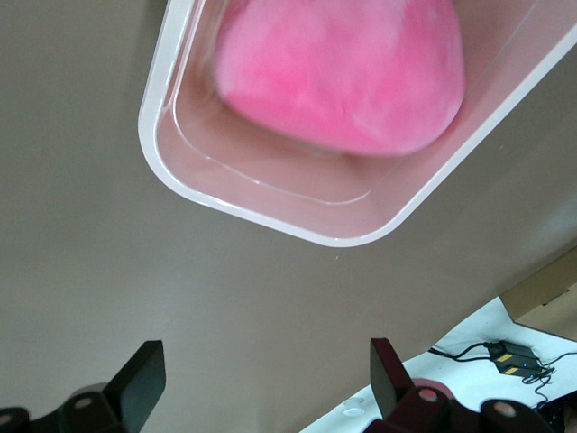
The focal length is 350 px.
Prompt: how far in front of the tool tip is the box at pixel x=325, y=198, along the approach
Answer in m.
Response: Close to 0.202 metres.

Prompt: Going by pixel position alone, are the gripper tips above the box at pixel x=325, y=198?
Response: No.

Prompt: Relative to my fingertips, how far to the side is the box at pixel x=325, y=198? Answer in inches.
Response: Close to 1.9 inches to the right.

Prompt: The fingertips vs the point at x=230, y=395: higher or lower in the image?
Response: The fingertips are higher in the image.

